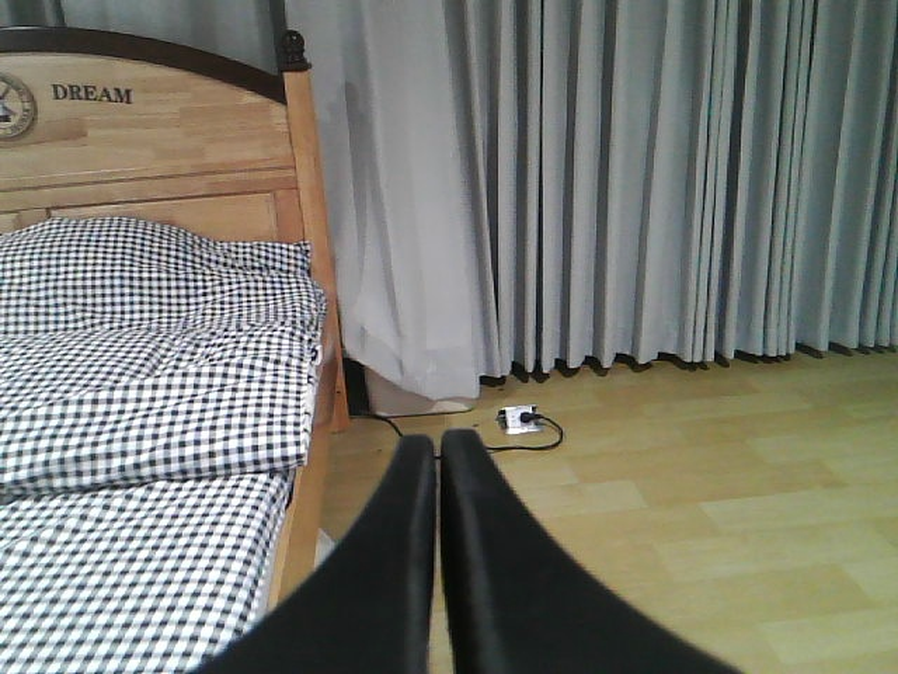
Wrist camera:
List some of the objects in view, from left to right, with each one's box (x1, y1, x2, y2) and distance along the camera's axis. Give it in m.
wooden bed: [0, 28, 348, 604], 1.739 m
checkered blanket: [0, 475, 289, 674], 0.810 m
checkered blanket: [0, 218, 324, 500], 1.241 m
gray curtain: [0, 0, 898, 399], 2.091 m
white power strip: [497, 404, 543, 435], 2.043 m

